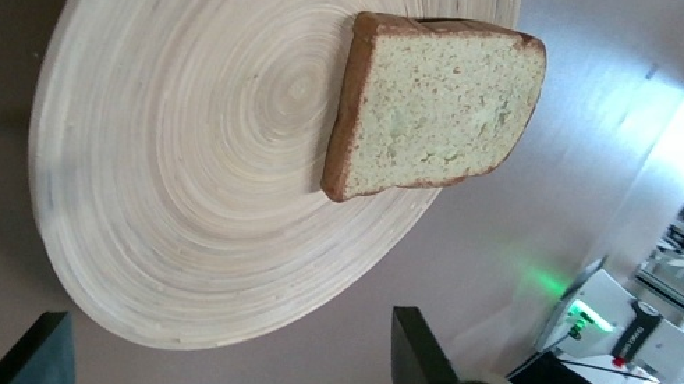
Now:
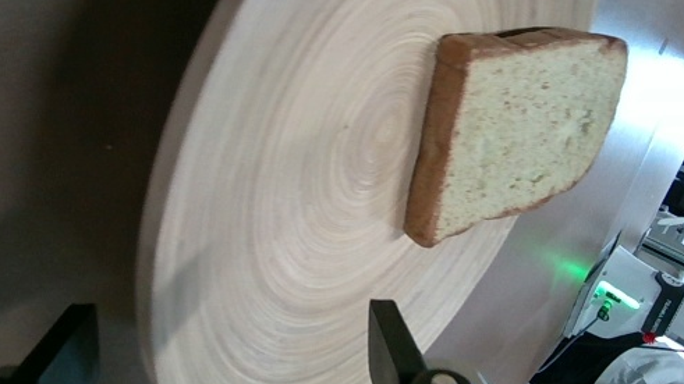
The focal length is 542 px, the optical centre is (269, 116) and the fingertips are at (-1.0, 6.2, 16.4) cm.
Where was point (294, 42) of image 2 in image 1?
out of view
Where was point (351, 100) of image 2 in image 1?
[260, 53]
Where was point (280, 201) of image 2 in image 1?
[185, 128]
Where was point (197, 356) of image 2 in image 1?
[88, 235]
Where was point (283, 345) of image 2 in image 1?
[184, 257]
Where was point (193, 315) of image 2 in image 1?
[86, 197]
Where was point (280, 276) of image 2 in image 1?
[185, 195]
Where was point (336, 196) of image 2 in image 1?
[246, 138]
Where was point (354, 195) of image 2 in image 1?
[266, 141]
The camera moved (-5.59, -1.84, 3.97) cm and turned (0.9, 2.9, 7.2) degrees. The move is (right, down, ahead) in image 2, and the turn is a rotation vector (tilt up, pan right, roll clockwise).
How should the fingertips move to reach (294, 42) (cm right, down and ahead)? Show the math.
In image 1: out of view, so can't triangulate
Depth ≈ 17.3 cm
Right of the camera = (x - centre x) × depth / focal length = (294 - 269) × 17.3 / 542 = 0.8 cm
Down from the camera = (y - centre y) × depth / focal length = (42 - 116) × 17.3 / 542 = -2.4 cm
From the fingertips = (right, down, depth) - fingertips = (0.8, -2.4, 17.3) - (-1.0, 6.2, 16.4) = (1.8, -8.6, 0.9) cm
Between the fingers? no
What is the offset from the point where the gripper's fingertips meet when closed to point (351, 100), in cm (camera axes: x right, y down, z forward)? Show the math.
In image 1: (260, 53)
Lens distortion: small
Corrected for the turn = (260, 53) rotated by (-0.9, -2.9, -7.2) degrees = (225, 65)
Parallax in x = 225 - 351 = -126 px
Pixels from centre = 225 - 269 = -44 px
Depth = (focal length × move right - pixels from centre × move ahead) / parallax = (542 × (-5.59) - (-44) × 3.97) / (-126) = (-3029.78 - (-174.68)) / (-126) = -2855.1 / (-126) = 22.7 cm
Right of the camera = (x - centre x) × depth / focal length = (351 - 269) × 22.7 / 542 = 3.4 cm
Down from the camera = (y - centre y) × depth / focal length = (100 - 116) × 22.7 / 542 = -0.7 cm
From the fingertips = (right, down, depth) - fingertips = (3.4, -0.7, 22.7) - (-1.0, 6.2, 16.4) = (4.4, -6.9, 6.3) cm
Between the fingers? no
